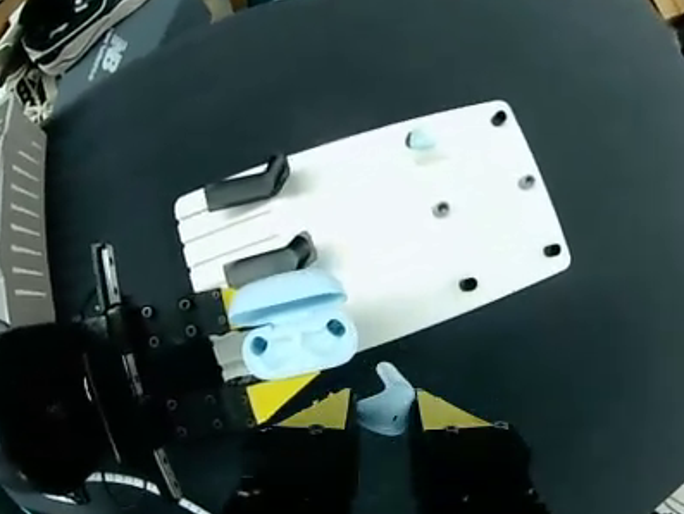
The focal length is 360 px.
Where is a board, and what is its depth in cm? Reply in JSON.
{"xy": [395, 219], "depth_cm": 27.4}
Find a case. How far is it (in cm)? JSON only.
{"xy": [293, 323], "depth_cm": 14.5}
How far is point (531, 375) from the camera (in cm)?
28.1
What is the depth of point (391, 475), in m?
0.262
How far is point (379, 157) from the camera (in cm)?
27.7
